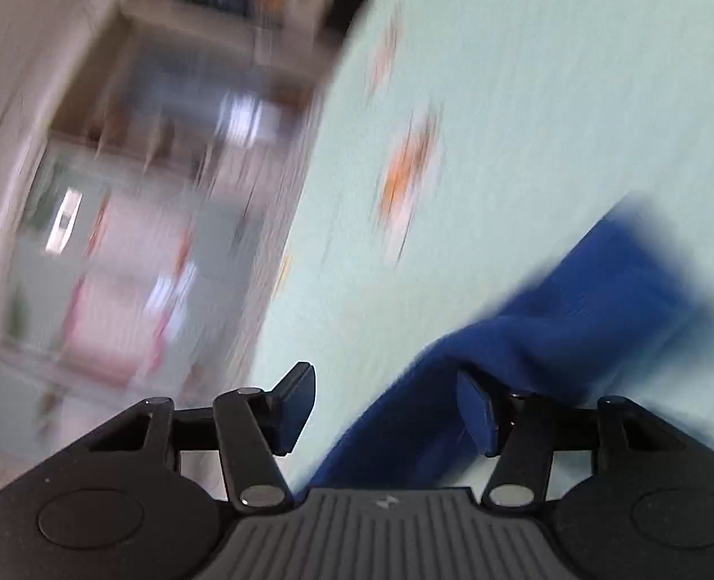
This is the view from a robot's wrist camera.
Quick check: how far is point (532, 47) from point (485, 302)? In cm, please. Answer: about 14.6 cm
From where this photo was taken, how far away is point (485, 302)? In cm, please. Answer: about 17.2 cm
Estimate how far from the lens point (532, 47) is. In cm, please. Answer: about 19.2 cm
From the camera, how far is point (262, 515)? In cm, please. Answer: about 5.8 cm
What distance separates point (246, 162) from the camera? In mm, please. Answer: about 2533 mm
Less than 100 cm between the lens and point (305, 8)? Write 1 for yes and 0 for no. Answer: 0
